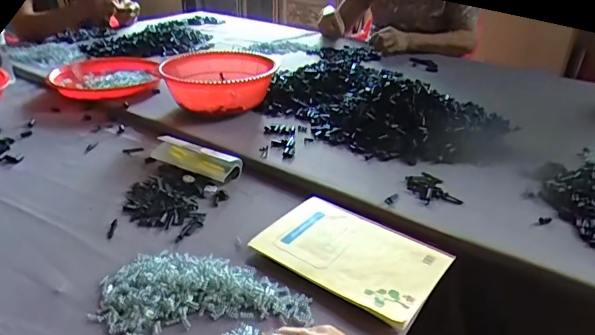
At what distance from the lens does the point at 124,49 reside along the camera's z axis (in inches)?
52.73

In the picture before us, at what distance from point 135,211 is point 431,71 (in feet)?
3.021

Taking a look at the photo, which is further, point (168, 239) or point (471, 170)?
point (471, 170)

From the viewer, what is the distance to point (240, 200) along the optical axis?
664mm

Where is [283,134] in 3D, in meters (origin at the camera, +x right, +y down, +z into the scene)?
(-0.027, -0.061, 0.827)

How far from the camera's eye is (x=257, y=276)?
19.81 inches

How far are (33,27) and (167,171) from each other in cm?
129.5

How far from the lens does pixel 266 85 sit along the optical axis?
2.970 ft

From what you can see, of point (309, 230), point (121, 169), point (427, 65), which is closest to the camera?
point (309, 230)

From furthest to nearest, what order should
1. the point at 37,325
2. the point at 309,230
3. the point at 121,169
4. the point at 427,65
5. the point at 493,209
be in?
1. the point at 427,65
2. the point at 121,169
3. the point at 493,209
4. the point at 309,230
5. the point at 37,325

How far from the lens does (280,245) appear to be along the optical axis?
541 millimetres

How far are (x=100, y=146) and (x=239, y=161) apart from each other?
29.3cm

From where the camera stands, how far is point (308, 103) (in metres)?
0.947

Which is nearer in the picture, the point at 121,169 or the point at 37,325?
the point at 37,325

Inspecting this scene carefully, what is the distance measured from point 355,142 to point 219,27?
3.825ft

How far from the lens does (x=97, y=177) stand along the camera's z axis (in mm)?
713

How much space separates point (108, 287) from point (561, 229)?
1.821ft

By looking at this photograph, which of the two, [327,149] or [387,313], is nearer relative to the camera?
[387,313]

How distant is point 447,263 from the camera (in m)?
0.525

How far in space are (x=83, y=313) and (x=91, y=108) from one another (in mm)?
619

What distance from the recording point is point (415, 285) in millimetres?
486

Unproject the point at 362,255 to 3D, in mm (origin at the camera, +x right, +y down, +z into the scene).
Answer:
(76, 104, 524)

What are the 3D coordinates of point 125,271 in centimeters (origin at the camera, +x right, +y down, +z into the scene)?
(-19.5, 11.8, 50.8)
